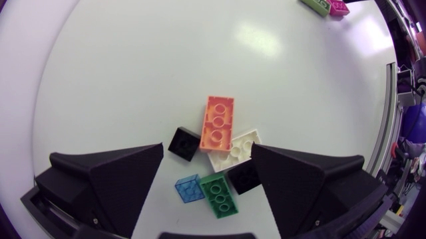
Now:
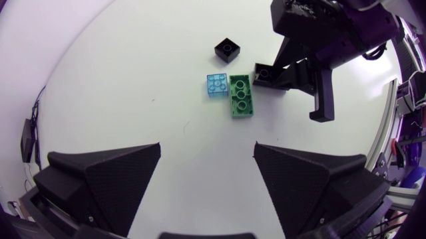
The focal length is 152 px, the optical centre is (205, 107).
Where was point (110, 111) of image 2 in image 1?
hidden
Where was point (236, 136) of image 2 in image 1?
[228, 220]
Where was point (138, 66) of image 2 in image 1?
hidden
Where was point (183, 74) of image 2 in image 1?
hidden
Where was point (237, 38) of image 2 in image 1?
[193, 110]
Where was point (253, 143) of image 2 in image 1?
[246, 219]
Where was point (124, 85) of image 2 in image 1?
hidden
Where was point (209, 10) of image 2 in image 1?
[139, 65]
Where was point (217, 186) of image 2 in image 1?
out of view
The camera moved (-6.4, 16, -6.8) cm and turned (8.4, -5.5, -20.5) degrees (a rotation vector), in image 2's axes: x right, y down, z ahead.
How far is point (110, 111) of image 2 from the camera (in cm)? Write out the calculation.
In image 1: hidden, so can't triangulate
Estimated depth ≈ 27.0 cm
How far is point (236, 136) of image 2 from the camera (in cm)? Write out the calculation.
In image 1: (228, 220)
Lens distortion: too large to triangulate
Estimated depth ≈ 22.5 cm
